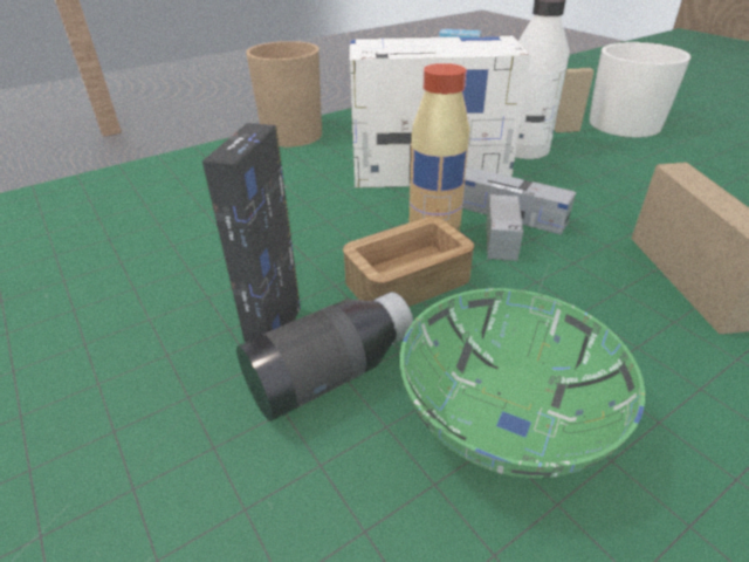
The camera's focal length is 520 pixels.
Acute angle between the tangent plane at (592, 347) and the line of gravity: 25 degrees
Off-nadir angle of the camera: 52 degrees
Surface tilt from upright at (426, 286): 0 degrees
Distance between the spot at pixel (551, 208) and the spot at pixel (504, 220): 2 inches
